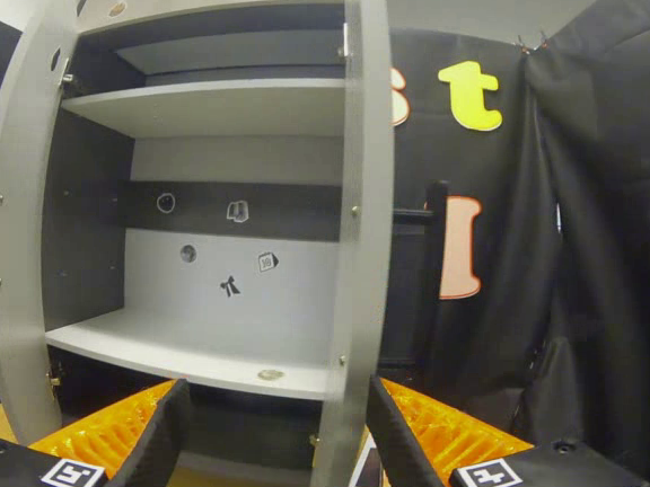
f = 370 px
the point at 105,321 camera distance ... 627mm
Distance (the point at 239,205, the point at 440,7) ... 1135mm
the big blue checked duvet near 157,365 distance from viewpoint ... Big blue checked duvet not visible
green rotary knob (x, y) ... Not visible
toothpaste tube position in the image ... Toothpaste tube not found
